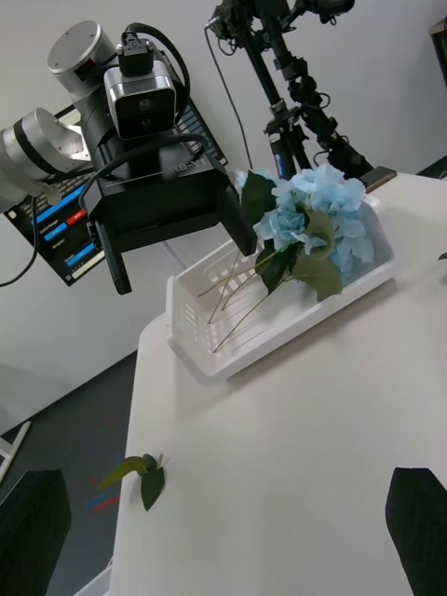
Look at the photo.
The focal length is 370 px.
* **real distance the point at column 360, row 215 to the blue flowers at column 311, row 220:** 7 cm.
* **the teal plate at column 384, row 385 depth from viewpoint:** Teal plate not visible.
